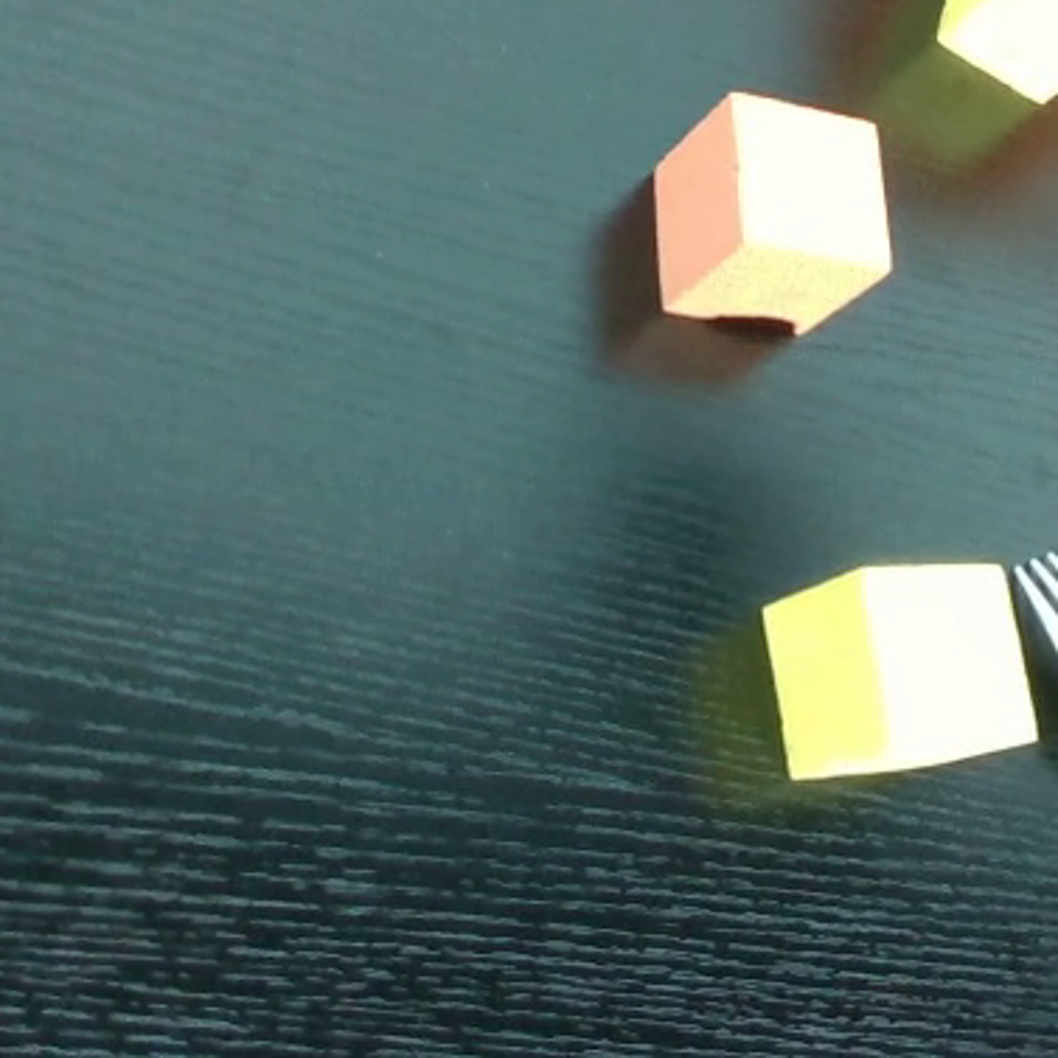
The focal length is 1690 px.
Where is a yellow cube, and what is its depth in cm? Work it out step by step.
Location: (896, 658)
Opposite edges: (774, 687), (1021, 646)
Apparent size = sqrt((1021 - 774)^2 + (687 - 646)^2) = 250 px
True size: about 5.0 cm
Distance from the camera = focal length * true size / apparent size = 1690 * 5.0 / 250 = 33.8 cm
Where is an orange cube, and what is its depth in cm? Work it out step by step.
Location: (770, 195)
Opposite edges: (659, 217), (886, 208)
Apparent size = sqrt((886 - 659)^2 + (217 - 208)^2) = 227 px
True size: about 5.0 cm
Distance from the camera = focal length * true size / apparent size = 1690 * 5.0 / 227 = 37.2 cm
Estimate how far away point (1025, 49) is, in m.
0.440
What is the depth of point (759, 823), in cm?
33.9
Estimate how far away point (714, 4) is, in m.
0.414
